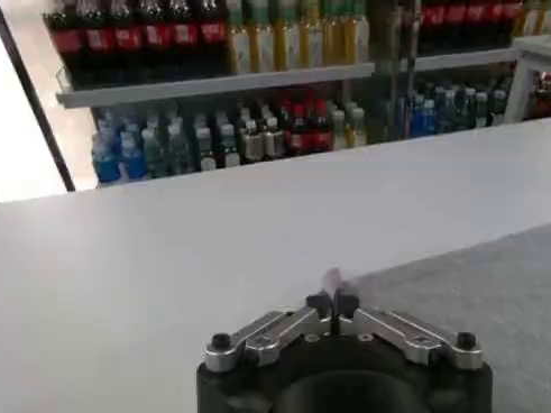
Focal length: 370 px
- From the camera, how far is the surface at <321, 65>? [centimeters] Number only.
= 111.4
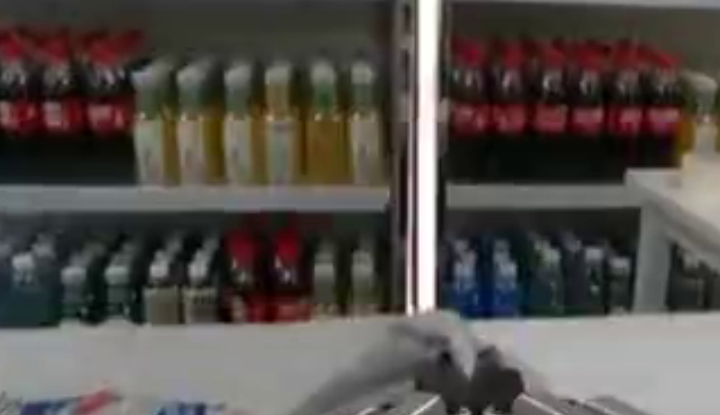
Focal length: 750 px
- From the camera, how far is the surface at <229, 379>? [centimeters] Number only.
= 49.7
